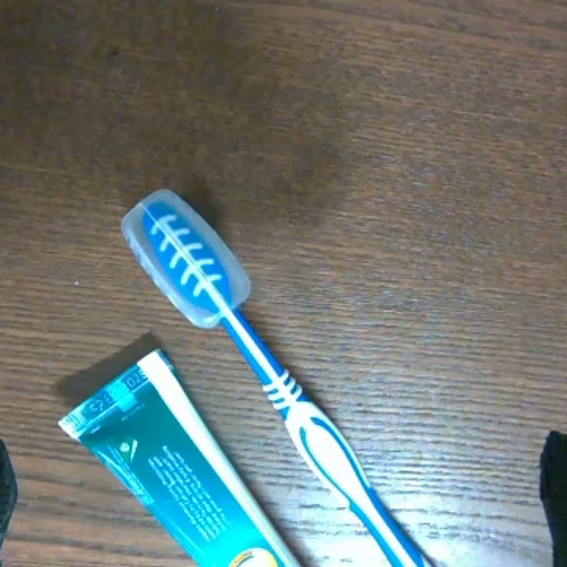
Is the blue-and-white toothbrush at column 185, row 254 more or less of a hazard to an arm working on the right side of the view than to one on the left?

less

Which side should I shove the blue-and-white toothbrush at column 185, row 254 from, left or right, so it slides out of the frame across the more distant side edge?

left

